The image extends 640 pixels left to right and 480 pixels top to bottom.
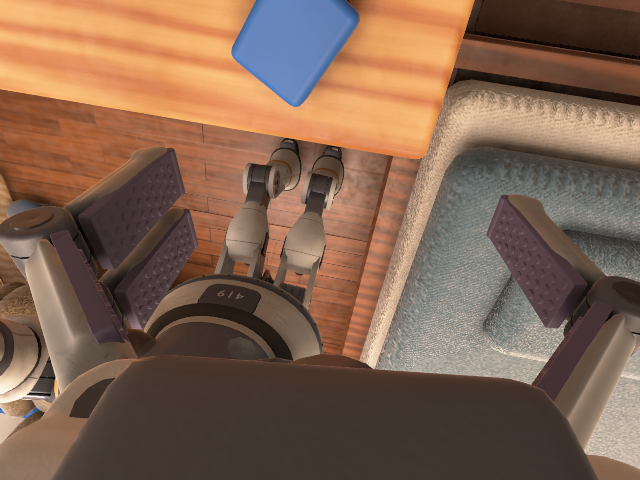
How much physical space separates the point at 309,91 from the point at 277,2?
8.2 centimetres

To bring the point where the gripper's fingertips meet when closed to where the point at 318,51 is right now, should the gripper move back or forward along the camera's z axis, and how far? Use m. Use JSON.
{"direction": "forward", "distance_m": 0.196}

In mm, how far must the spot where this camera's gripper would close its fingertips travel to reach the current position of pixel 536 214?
69

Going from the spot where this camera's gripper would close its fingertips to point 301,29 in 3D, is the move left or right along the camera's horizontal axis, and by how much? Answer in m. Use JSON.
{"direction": "left", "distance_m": 0.025}

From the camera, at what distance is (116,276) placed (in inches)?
4.09

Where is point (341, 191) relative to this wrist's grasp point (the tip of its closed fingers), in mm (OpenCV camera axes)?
(81, -186, 1233)

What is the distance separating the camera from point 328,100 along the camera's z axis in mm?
408

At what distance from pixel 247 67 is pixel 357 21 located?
0.118 meters

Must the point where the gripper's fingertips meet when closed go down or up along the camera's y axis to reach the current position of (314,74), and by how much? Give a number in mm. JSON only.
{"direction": "up", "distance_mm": 156}

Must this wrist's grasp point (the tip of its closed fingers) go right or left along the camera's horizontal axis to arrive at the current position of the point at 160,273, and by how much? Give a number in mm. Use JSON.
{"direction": "left", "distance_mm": 63}

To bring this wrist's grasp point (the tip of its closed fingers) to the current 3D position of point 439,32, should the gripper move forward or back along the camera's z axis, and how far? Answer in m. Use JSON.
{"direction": "forward", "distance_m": 0.224}

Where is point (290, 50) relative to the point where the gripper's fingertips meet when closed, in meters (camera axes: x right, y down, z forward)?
(-0.036, -0.175, 0.199)

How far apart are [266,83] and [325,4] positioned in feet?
0.303

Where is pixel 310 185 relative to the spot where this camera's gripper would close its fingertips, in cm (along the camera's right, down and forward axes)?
(-3.3, -13.5, 77.3)

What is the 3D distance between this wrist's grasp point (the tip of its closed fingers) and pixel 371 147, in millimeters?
325

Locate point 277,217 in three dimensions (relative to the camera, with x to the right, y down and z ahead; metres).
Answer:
(-0.188, -0.100, 1.475)

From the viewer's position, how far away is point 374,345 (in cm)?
118.2

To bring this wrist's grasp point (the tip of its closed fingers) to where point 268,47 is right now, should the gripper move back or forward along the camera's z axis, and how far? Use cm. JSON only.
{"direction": "forward", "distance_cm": 20.0}

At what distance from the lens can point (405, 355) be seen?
947mm

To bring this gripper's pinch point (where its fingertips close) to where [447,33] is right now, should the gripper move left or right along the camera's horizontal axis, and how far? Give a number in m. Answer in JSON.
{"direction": "right", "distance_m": 0.129}
